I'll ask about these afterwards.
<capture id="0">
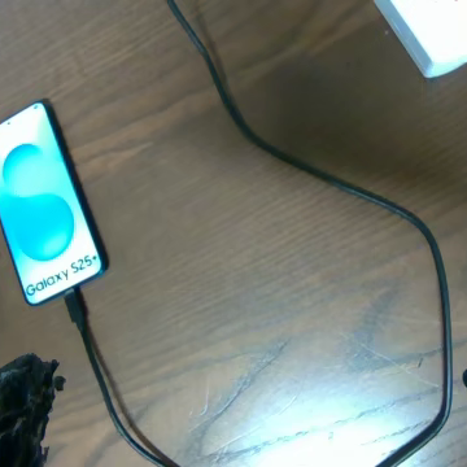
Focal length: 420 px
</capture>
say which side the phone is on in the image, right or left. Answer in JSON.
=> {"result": "left"}
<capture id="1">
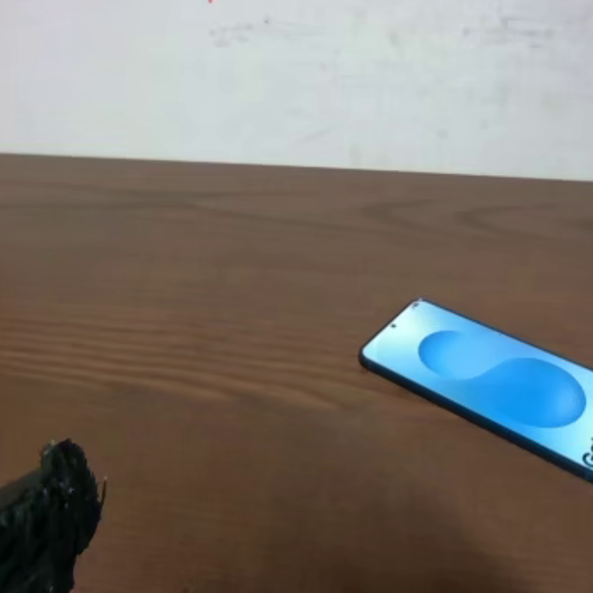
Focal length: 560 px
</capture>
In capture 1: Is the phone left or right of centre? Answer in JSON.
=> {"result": "right"}
